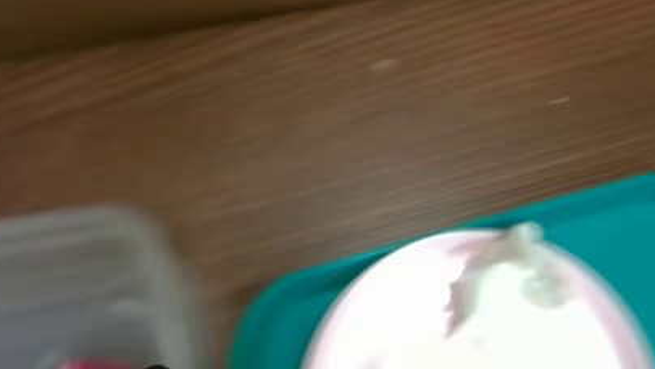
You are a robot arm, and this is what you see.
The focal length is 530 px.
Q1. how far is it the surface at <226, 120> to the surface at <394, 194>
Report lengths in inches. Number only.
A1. 4

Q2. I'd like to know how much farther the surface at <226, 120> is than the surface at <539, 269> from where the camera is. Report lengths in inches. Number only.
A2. 3

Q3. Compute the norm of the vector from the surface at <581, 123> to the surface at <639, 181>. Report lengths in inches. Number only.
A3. 2

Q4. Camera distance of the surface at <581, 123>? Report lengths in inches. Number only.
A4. 13

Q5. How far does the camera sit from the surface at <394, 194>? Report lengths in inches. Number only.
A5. 12

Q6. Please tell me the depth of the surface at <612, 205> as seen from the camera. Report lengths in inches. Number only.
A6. 12

